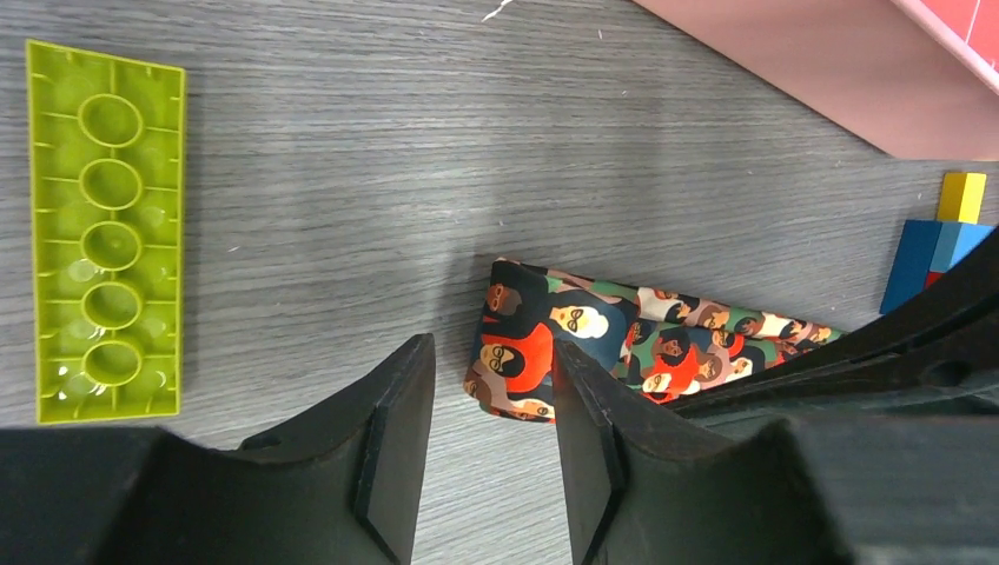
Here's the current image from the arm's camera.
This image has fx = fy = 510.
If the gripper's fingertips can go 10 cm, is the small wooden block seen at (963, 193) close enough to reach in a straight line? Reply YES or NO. NO
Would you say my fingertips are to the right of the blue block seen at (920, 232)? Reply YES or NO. NO
